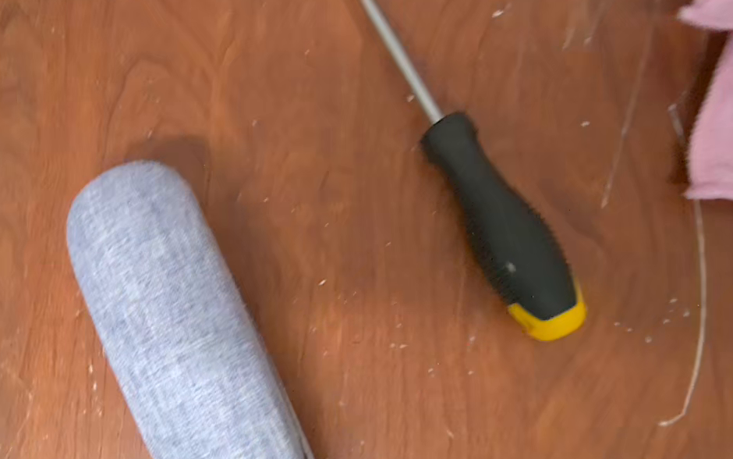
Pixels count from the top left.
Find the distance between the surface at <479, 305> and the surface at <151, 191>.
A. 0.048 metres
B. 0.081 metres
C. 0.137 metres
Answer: C
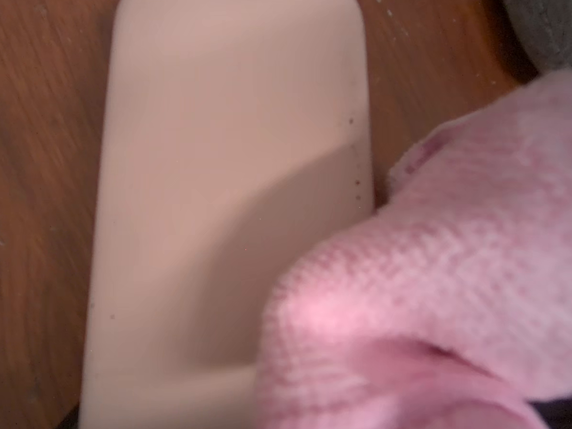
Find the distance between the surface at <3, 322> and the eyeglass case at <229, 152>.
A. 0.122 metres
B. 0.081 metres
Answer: B
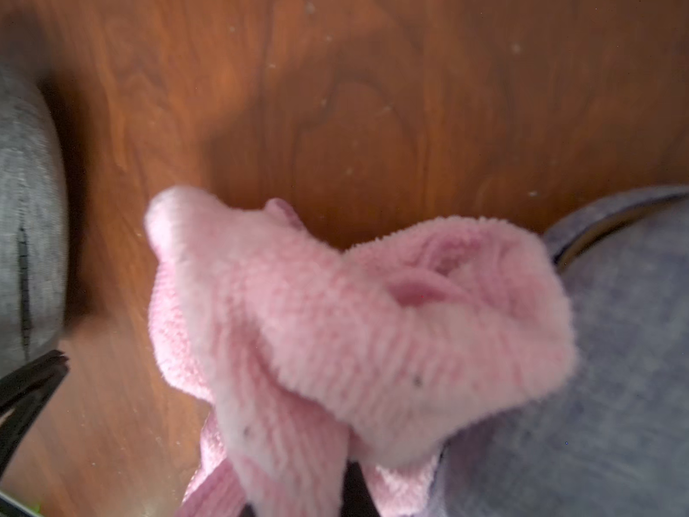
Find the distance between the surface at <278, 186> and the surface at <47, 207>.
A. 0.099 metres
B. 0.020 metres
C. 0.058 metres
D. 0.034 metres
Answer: A
